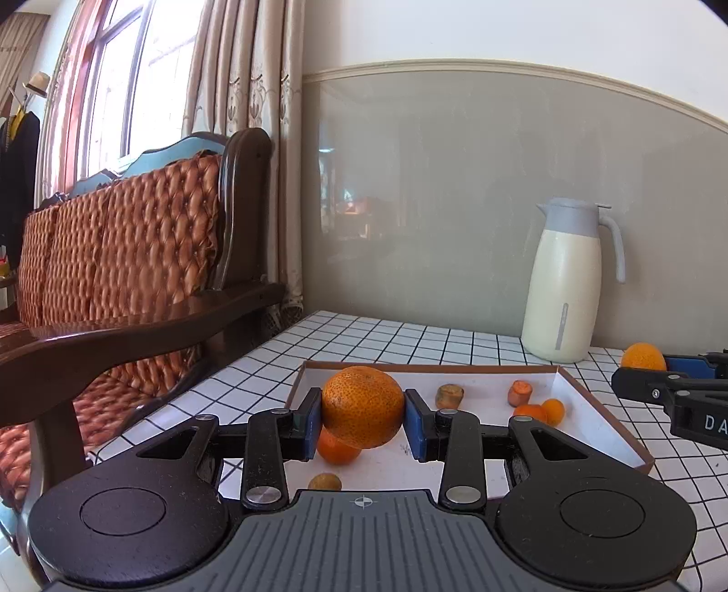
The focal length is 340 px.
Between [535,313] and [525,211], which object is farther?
[525,211]

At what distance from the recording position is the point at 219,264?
0.614 metres

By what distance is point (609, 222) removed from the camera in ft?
1.445

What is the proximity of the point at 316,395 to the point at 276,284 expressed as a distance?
613 mm

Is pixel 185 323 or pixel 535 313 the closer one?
pixel 185 323

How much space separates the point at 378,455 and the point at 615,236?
0.500 m

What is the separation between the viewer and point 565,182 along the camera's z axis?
0.547 meters

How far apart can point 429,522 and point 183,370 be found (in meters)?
0.670

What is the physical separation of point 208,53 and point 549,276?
926mm

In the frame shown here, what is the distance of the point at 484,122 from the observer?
0.571 m

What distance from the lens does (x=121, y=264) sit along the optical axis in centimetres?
68.7

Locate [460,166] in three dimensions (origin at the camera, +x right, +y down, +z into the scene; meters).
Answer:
(0.192, -0.291, 0.614)

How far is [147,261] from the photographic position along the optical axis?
649 millimetres

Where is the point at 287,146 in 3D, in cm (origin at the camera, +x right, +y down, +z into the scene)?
(-16.5, -36.0, 66.2)

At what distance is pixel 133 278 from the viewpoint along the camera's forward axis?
0.662 m

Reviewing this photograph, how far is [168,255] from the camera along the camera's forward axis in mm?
626

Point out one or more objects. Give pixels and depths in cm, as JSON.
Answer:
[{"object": "grey lid", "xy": [572, 218], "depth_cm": 45.6}, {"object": "large rough-skinned orange mandarin", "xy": [363, 405], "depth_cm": 12.3}, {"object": "black grid", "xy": [409, 337], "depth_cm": 61.5}]

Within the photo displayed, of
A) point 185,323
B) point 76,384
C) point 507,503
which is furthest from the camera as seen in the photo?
point 185,323
